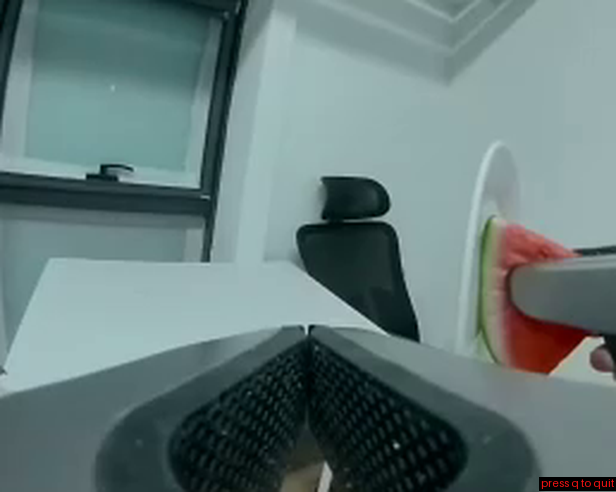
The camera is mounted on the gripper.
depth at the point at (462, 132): 158.4 cm.
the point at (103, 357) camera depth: 60.8 cm.
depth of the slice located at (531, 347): 16.8 cm.
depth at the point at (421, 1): 139.9 cm.
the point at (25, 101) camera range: 99.0 cm.
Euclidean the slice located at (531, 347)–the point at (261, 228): 111.1 cm.
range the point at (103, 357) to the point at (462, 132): 164.0 cm.
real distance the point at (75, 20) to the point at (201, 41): 49.4 cm.
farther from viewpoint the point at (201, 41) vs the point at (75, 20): The point at (201, 41).
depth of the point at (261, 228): 124.0 cm.
